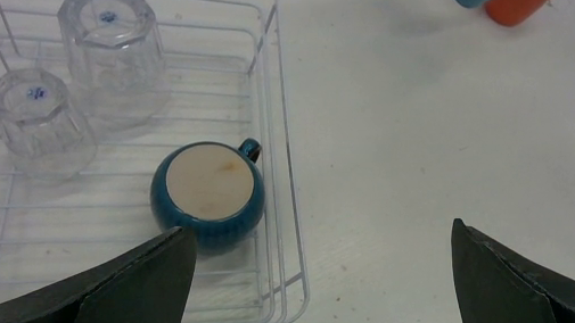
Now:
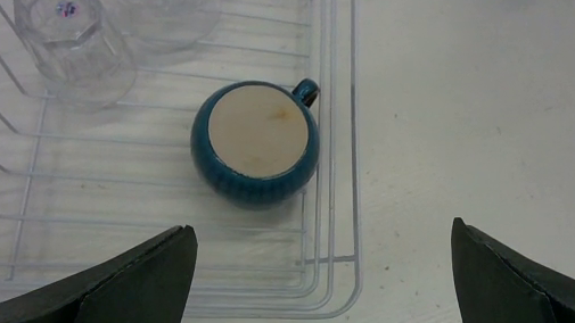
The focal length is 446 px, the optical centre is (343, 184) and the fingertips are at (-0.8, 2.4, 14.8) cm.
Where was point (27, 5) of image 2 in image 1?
[2, 92]
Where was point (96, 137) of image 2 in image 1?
[60, 205]
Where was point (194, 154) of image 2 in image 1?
[153, 209]
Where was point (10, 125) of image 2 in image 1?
out of view
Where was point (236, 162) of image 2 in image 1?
[192, 208]
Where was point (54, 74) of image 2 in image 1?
[22, 149]
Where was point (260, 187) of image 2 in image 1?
[215, 229]
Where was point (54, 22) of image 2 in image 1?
[25, 104]
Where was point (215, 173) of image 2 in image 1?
[174, 221]
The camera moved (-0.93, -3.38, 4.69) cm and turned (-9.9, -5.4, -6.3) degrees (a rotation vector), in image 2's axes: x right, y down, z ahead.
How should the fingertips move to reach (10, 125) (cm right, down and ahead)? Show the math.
Match in image 1: out of view, so can't triangulate
Depth ~ 29.4 cm
Right of the camera ~ -22.3 cm
Down from the camera ~ -3.9 cm
Offset = (right, down, depth) - fingertips = (-22.3, -3.9, 29.4) - (-0.8, 2.4, 14.8) = (-21.5, -6.3, 14.6) cm
Would the fingertips close on that exact spot? no
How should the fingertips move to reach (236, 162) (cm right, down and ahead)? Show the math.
Match in image 1: (192, 208)
Lens distortion: small
With the camera's turn undone = (192, 208) rotated by (9.9, 5.4, 6.3) degrees = (239, 117)
Parallax in y = 117 - 162 = -45 px
Pixels from centre = 117 - 184 = -67 px
Depth = (focal length * move down - pixels from centre * move ahead) / parallax = (446 * (-3.38) - (-67) * 4.69) / (-45) = (-1507.48 - (-314.23)) / (-45) = -1193.25 / (-45) = 26.5 cm
Right of the camera = (x - centre x) * depth / focal length = (236 - 343) * 26.5 / 446 = -6.4 cm
Down from the camera = (y - centre y) * depth / focal length = (162 - 184) * 26.5 / 446 = -1.3 cm
Offset = (right, down, depth) - fingertips = (-6.4, -1.3, 26.5) - (-0.8, 2.4, 14.8) = (-5.6, -3.7, 11.7) cm
Would the fingertips close on that exact spot? no
